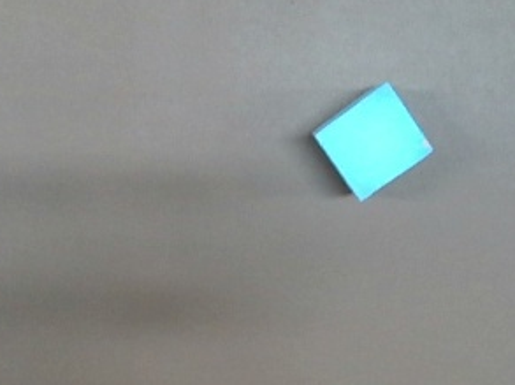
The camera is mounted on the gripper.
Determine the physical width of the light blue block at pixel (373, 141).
6.1 cm
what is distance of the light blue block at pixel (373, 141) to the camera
47.5 cm
